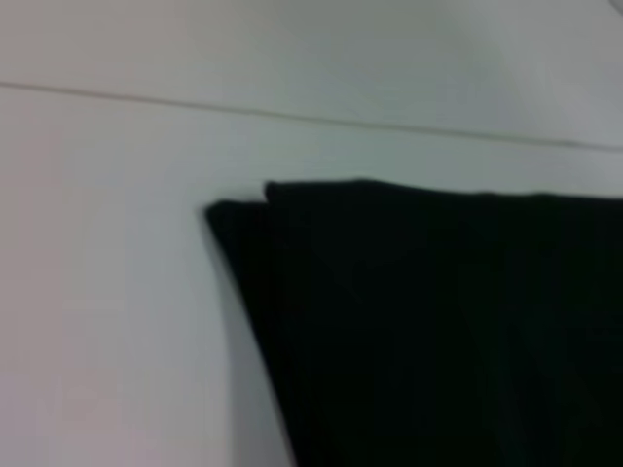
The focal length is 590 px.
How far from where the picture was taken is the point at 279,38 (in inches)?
17.90

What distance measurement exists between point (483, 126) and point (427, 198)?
0.143 metres

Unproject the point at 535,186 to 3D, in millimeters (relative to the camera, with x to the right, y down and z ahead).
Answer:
(182, -40, 470)

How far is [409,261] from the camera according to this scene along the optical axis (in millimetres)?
342

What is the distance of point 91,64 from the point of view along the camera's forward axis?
0.344 m

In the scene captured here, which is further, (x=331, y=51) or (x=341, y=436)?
(x=331, y=51)

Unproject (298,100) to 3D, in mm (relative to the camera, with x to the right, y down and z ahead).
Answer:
(-5, -94, 409)

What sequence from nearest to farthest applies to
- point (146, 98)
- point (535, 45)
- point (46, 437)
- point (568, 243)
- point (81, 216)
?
point (46, 437) → point (81, 216) → point (146, 98) → point (568, 243) → point (535, 45)

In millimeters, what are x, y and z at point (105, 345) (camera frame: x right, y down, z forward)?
(-81, 45, 244)

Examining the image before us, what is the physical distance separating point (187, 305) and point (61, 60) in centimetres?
16.8

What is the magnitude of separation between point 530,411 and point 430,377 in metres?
0.060

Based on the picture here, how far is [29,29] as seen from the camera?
341 mm

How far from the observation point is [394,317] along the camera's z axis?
12.10 inches

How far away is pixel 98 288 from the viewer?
0.849 feet

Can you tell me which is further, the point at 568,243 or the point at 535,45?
the point at 535,45

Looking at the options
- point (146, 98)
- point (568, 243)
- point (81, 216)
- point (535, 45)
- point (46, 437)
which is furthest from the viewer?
point (535, 45)

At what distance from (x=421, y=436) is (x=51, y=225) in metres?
0.191

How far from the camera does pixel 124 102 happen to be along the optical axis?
13.28 inches

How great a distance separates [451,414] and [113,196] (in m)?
0.194

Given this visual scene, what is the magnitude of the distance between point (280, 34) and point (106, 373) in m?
0.312

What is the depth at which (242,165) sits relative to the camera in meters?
0.344

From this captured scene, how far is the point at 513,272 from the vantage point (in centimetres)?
37.8

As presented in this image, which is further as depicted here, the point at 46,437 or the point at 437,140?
the point at 437,140
